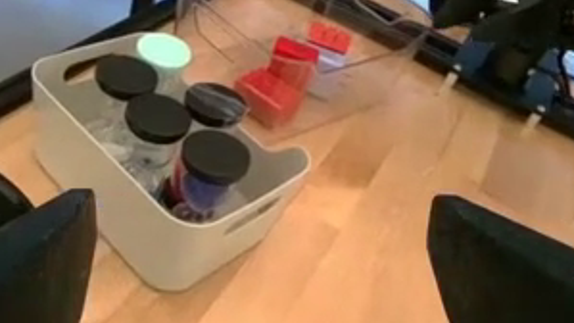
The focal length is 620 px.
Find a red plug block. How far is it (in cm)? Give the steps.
Pixel: (275, 97)
Edges: (236, 80), (294, 114)
Apparent size = √((294 − 236)² + (114 − 80)²) = 67 px
Real size ≈ 6.6 cm
Distance = focal length × real size ÷ apparent size = 620 × 6.6 ÷ 67 = 61.1 cm
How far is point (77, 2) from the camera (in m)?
2.344
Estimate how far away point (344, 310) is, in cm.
46.2
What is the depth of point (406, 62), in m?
0.707
